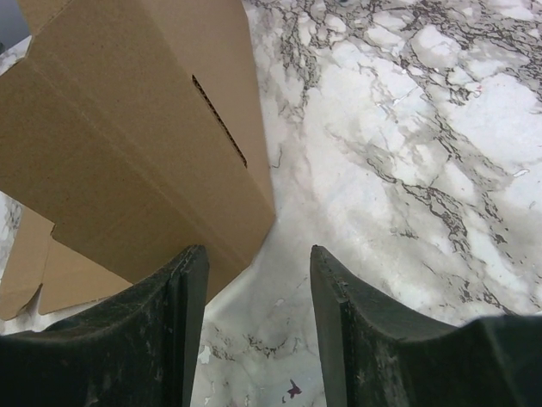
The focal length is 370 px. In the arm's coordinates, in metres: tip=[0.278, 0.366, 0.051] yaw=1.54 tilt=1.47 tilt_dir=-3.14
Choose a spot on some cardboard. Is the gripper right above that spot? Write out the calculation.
Cardboard: pixel (109, 132)
Spot straight below the gripper: (285, 286)
Offset right in the image ≈ -0.016 m
Offset up in the image ≈ 0.007 m
Image right, in the arm's axes = (cos(yaw), sin(yaw)) = (cos(1.54), sin(1.54)) = (0.031, 1.000)
Image up, in the arm's axes = (-sin(yaw), cos(yaw)) = (-1.000, 0.031)
Move = offset right · image right + offset up · image up = -0.016 · (0.031, 1.000) + 0.007 · (-1.000, 0.031) = (-0.007, -0.016) m
Target = tip + move = (0.278, 0.366) + (-0.007, -0.016) = (0.271, 0.350) m
Distance to move = √((-0.007)² + (-0.016)²) = 0.017 m
Lined up (within 0.02 m)? 0.017 < 0.02, so yes
